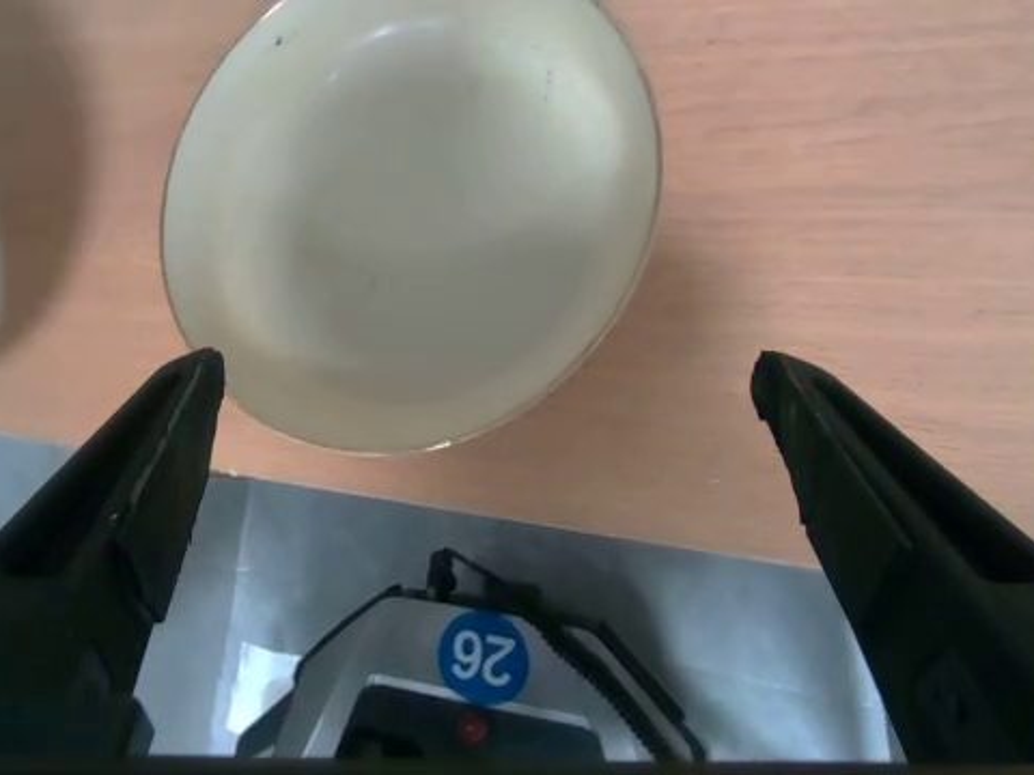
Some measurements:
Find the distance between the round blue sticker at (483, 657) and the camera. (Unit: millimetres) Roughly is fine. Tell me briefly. 765 mm from the camera.
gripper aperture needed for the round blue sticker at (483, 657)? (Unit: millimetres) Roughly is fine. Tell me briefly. About 100 mm, judging by the image.
